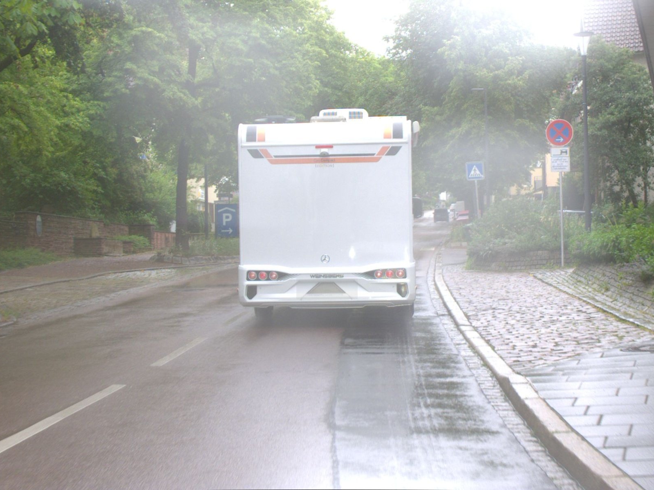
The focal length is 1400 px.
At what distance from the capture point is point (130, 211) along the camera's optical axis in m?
53.2

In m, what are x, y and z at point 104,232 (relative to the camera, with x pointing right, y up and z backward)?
(-7.42, 0.43, -46.72)

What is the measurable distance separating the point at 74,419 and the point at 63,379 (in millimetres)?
2349

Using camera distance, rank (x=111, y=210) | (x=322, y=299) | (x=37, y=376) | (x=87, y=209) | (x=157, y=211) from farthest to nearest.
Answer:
1. (x=157, y=211)
2. (x=111, y=210)
3. (x=87, y=209)
4. (x=322, y=299)
5. (x=37, y=376)

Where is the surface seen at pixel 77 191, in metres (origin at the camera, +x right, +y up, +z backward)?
(-8.51, 1.81, -47.82)

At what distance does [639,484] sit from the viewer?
23.8 feet

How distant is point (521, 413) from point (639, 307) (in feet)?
27.4

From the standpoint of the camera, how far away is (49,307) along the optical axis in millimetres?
22057

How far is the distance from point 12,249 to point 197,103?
7301 millimetres

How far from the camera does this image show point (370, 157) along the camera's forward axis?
17.2 m

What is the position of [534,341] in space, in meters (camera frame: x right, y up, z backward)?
(2.18, -1.01, -14.68)

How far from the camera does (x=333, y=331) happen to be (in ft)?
54.9

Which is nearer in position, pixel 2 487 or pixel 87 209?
pixel 2 487

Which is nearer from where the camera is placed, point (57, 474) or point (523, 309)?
point (57, 474)

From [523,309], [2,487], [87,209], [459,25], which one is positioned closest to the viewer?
[2,487]

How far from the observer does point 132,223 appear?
5279 cm

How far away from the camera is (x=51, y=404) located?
10.6m

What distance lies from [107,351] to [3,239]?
80.7ft

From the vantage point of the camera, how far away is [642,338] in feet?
46.8

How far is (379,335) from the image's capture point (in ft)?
56.3

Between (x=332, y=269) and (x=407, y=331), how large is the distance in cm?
119

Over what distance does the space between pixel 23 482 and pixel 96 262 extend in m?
30.1

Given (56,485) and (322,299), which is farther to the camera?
(322,299)
